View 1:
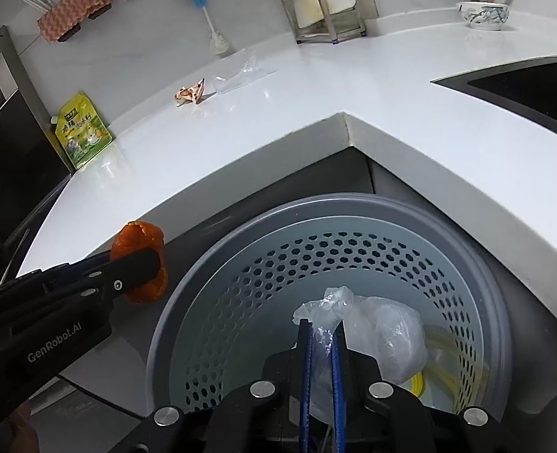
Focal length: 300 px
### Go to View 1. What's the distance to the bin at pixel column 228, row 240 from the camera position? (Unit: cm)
28.0 centimeters

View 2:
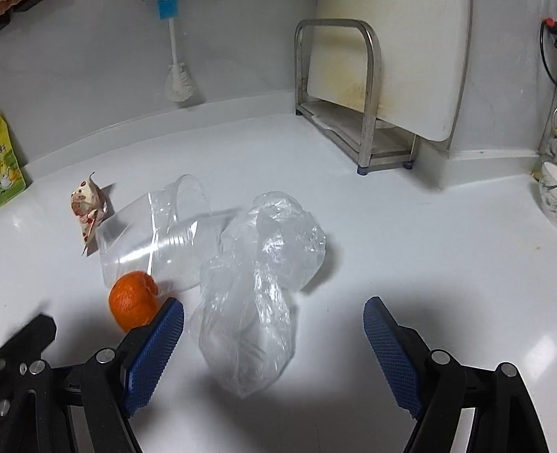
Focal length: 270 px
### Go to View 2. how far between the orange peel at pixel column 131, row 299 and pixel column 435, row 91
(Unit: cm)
26.5 centimeters

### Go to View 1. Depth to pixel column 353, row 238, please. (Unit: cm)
27.8 centimeters

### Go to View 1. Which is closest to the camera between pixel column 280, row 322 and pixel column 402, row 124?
Pixel column 402, row 124

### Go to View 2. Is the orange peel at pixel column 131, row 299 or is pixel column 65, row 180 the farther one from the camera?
Pixel column 65, row 180

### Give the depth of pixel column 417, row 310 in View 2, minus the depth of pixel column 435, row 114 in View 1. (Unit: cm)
-3.1 centimeters

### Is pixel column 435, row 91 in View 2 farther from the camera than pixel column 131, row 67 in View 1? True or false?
False

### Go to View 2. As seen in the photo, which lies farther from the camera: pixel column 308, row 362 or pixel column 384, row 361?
Pixel column 308, row 362

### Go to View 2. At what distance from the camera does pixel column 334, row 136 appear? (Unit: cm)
32.9 centimeters

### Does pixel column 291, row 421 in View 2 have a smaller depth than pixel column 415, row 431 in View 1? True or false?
False

